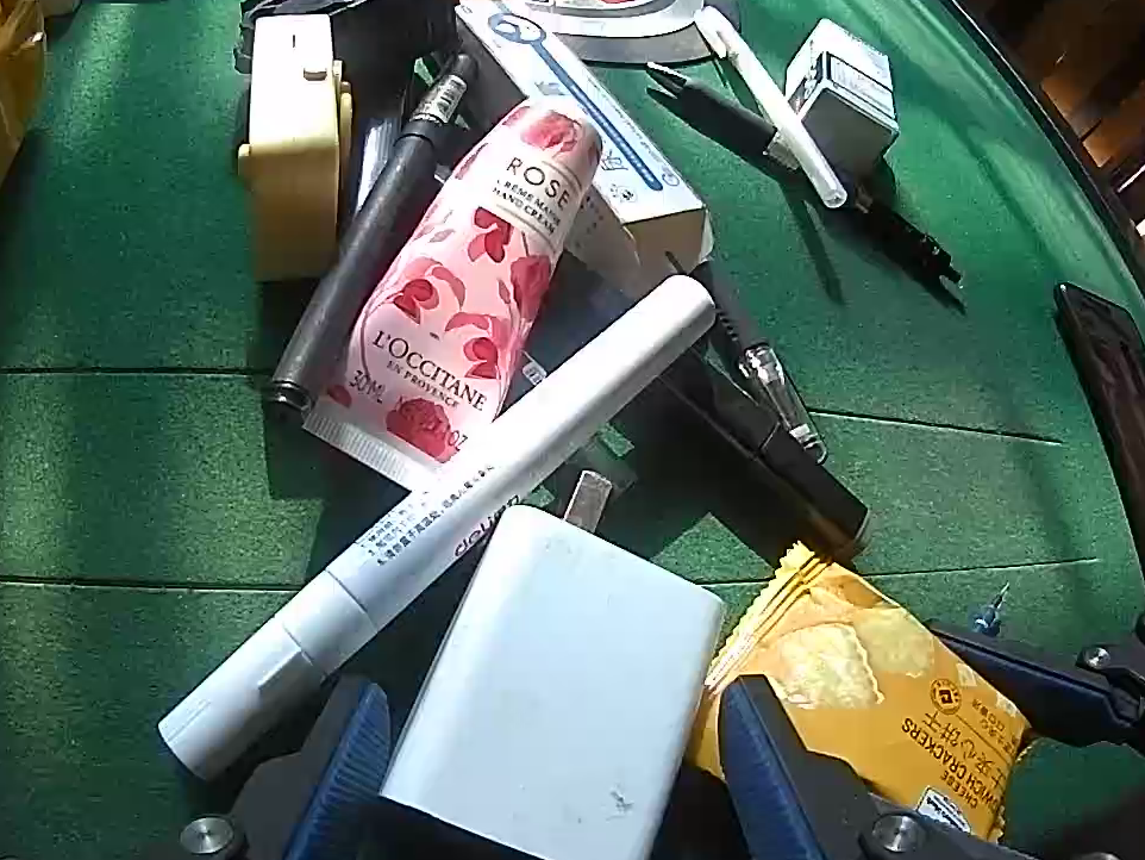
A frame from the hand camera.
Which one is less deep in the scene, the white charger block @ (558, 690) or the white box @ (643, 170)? The white charger block.
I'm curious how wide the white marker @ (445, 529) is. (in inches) Looks like 0.5 in.
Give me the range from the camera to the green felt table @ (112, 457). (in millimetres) Roughly 116 mm.
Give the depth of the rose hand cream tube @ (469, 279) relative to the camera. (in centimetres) It's 11.6 cm away.
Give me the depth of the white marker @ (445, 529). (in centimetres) It's about 10.9 cm away.
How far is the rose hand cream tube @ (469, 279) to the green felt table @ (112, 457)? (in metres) Around 0.072 m, point to point.
